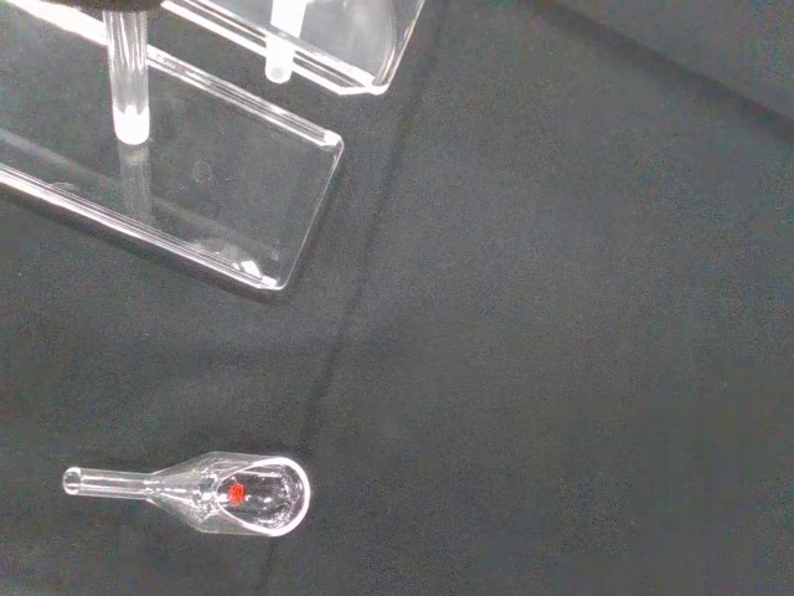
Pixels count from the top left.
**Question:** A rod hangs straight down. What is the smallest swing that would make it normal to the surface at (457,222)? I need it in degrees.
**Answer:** 0 deg

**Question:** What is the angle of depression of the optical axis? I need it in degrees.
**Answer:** 67 deg

